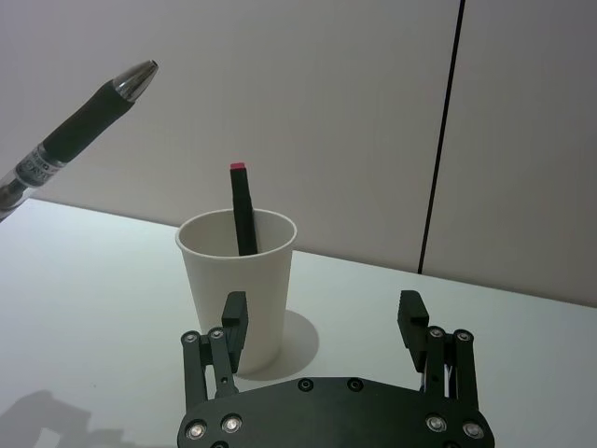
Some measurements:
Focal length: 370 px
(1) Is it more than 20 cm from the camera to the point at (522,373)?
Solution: Yep
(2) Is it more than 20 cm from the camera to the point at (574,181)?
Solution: Yep
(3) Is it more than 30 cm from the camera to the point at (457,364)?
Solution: Nope
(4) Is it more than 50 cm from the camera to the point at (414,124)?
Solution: Nope
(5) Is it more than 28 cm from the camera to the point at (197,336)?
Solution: Nope
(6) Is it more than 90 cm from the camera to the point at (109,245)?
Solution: Nope
